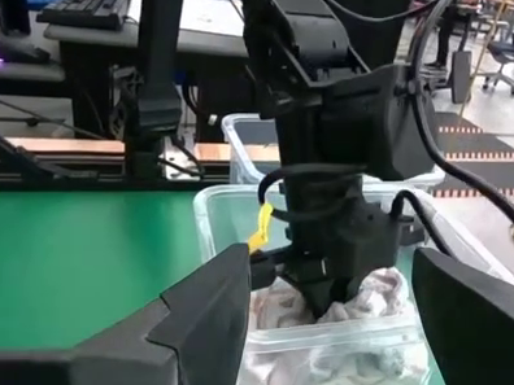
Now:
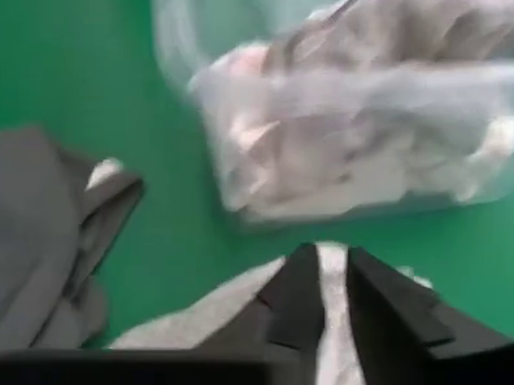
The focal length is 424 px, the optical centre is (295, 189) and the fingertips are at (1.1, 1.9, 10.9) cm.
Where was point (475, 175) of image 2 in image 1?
out of view
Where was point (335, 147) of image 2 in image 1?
[305, 375]
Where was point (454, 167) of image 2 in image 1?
[391, 382]
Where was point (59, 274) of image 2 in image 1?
out of view
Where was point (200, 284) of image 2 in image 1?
out of view
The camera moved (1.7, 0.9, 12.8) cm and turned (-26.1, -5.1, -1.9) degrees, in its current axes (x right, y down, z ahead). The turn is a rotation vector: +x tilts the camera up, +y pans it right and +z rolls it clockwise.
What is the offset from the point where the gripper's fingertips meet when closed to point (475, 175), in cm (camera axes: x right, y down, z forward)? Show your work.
Same point in image 1: out of view, so can't triangulate
Depth ≈ 26.7 cm
Right of the camera = (x - centre x) × depth / focal length = (475 - 295) × 26.7 / 424 = 11.3 cm
Down from the camera = (y - centre y) × depth / focal length = (175 - 189) × 26.7 / 424 = -0.9 cm
From the fingertips = (right, down, depth) - fingertips = (11.3, -0.9, 26.7) - (1.1, 1.9, 10.9) = (10.2, -2.8, 15.8) cm
Is that point where the fingertips would close? no
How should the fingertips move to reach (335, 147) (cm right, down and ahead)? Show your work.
Same point in image 1: (305, 375)
Lens distortion: small, but the point shifts too little to triangulate reliably
Depth ≈ 22.2 cm
Right of the camera = (x - centre x) × depth / focal length = (335 - 295) × 22.2 / 424 = 2.1 cm
Down from the camera = (y - centre y) × depth / focal length = (147 - 189) × 22.2 / 424 = -2.2 cm
From the fingertips = (right, down, depth) - fingertips = (2.1, -2.2, 22.2) - (1.1, 1.9, 10.9) = (1.0, -4.1, 11.3) cm
Is that point where the fingertips would close? no
